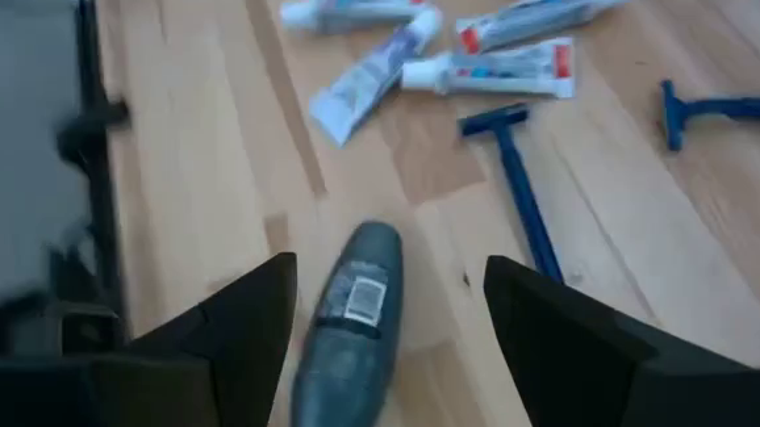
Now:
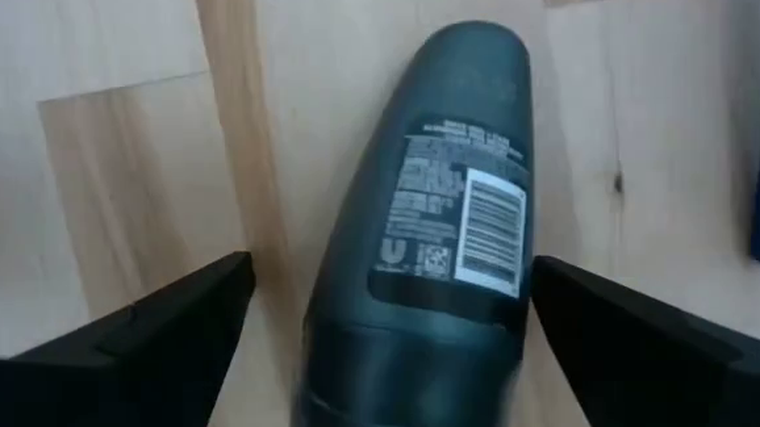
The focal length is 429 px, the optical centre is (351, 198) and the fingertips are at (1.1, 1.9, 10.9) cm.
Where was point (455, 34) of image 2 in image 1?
[363, 227]
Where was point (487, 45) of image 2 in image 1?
[373, 230]
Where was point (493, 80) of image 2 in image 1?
[375, 243]
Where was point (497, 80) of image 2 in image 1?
[377, 243]
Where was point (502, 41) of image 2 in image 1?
[381, 228]
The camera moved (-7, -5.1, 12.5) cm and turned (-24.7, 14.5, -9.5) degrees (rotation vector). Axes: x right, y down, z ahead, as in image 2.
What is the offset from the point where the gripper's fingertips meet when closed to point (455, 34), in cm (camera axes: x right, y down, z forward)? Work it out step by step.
Same point in image 1: (363, 227)
Lens distortion: small
Corrected for the turn = (363, 227) rotated by (24.7, -14.5, 9.5) degrees = (260, 25)
Parallax in x = 260 − 455 = -195 px
Pixels from centre = 260 − 351 = -91 px
Depth = (focal length × move right − pixels from centre × move ahead) / parallax = (429 × (-7) − (-91) × 12.5) / (-195) = (-3003 − (-1137.5)) / (-195) = -1865.5 / (-195) = 9.6 cm
Right of the camera = (x − centre x) × depth / focal length = (455 − 351) × 9.6 / 429 = 2.3 cm
Down from the camera = (y − centre y) × depth / focal length = (34 − 198) × 9.6 / 429 = -3.7 cm
Offset = (right, down, depth) − fingertips = (2.3, -3.7, 9.6) − (1.1, 1.9, 10.9) = (1.2, -5.6, -1.3) cm
Is that point where the fingertips would close? no
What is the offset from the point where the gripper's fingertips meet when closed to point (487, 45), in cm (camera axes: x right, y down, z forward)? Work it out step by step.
Same point in image 1: (373, 230)
Lens distortion: small
Corrected for the turn = (373, 230) rotated by (24.7, -14.5, 9.5) degrees = (270, 30)
Parallax in x = 270 − 487 = -217 px
Pixels from centre = 270 − 351 = -81 px
Depth = (focal length × move right − pixels from centre × move ahead) / parallax = (429 × (-7) − (-81) × 12.5) / (-217) = (-3003 − (-1012.5)) / (-217) = -1990.5 / (-217) = 9.2 cm
Right of the camera = (x − centre x) × depth / focal length = (487 − 351) × 9.2 / 429 = 2.9 cm
Down from the camera = (y − centre y) × depth / focal length = (45 − 198) × 9.2 / 429 = -3.3 cm
Offset = (right, down, depth) − fingertips = (2.9, -3.3, 9.2) − (1.1, 1.9, 10.9) = (1.8, -5.2, -1.7) cm
Is that point where the fingertips would close? no
